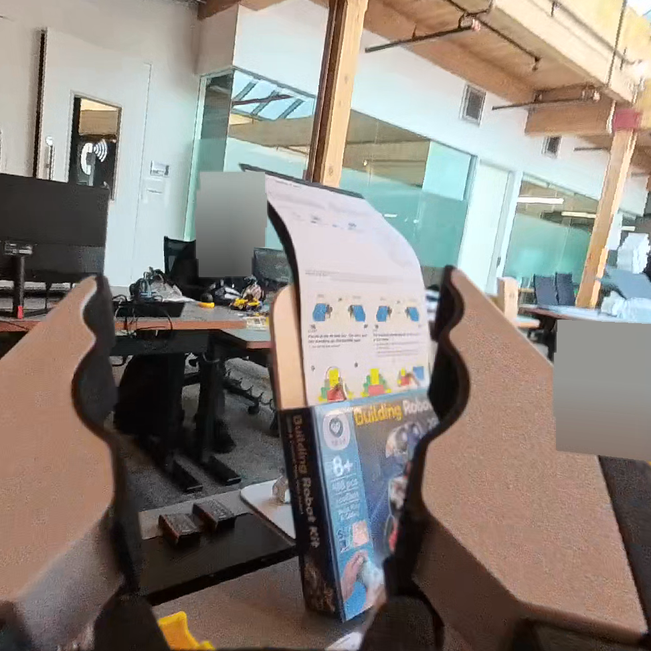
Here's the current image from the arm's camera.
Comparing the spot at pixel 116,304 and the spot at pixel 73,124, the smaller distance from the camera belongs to the spot at pixel 116,304.
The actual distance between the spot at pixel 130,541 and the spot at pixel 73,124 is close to four hundred eighty-nine centimetres.
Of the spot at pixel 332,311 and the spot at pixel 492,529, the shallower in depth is the spot at pixel 492,529.
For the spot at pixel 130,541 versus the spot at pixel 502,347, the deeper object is the spot at pixel 502,347.
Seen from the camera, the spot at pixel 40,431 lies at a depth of eight centimetres.
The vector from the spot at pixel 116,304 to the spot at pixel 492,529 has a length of one hundred eighty-two centimetres.
